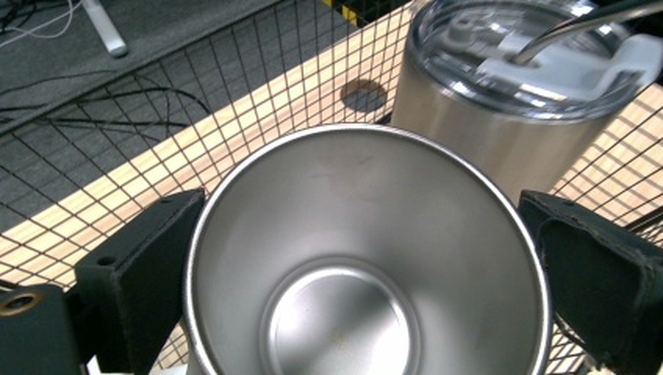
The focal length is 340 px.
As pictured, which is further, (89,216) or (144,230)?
(89,216)

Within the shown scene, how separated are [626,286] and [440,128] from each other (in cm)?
8.3

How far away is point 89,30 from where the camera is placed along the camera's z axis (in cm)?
139.4

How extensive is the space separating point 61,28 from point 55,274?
1.62 metres

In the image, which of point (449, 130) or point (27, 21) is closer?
point (449, 130)

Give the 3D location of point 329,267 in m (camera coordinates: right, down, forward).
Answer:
(-0.001, 0.028, 0.119)

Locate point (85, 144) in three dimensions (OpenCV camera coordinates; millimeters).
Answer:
(-749, -132, 1023)

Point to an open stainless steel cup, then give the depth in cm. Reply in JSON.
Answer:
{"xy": [360, 258], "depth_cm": 11.9}

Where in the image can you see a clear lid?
(565, 71)

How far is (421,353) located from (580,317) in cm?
4.5

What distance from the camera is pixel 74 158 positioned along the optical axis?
39.71 inches

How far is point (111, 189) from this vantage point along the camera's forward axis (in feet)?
0.98

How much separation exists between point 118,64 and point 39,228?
126.4 centimetres

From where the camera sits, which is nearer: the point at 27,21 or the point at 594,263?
the point at 594,263

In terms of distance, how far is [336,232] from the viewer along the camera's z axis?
4.52 inches

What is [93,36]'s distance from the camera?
137.5cm

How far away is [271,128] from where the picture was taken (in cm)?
33.1

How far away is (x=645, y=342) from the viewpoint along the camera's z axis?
0.06 metres

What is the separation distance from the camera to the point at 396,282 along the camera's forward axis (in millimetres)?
114
